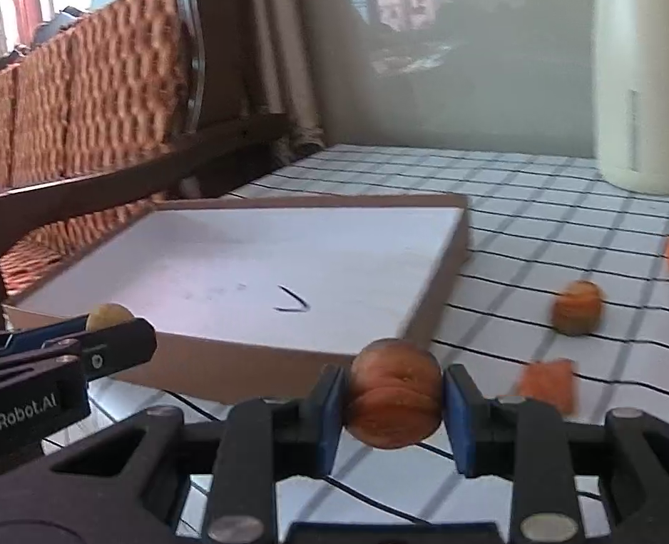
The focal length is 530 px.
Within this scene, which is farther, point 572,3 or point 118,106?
point 118,106

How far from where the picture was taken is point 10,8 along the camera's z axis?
5.136 ft

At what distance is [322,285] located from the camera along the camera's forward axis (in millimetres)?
408

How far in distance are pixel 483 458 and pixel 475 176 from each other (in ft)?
1.734

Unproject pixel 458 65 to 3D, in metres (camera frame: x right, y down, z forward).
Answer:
(0.165, -0.283, 0.677)

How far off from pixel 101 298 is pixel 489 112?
534 mm

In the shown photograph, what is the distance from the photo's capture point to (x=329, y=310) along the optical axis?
14.78 inches

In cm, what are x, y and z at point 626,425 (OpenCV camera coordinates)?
(5.0, 2.7, 7.9)

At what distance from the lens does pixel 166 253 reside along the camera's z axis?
1.715ft

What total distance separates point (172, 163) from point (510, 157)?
0.440 m

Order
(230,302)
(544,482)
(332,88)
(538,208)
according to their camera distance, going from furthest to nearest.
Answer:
1. (332,88)
2. (538,208)
3. (230,302)
4. (544,482)

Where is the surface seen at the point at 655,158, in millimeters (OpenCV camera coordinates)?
(303, -108, 432)

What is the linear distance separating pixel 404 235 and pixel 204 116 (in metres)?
0.475

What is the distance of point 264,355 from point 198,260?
0.819ft

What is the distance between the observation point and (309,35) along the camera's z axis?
822mm

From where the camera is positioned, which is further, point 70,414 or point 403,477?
point 403,477

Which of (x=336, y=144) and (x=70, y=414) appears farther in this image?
(x=336, y=144)

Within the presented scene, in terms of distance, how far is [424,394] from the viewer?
0.123 m

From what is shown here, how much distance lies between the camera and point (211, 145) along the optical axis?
72.8 centimetres

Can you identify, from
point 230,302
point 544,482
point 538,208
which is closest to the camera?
point 544,482

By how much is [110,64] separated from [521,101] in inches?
28.81

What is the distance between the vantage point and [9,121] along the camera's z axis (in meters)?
1.410

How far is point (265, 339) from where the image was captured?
35.7cm
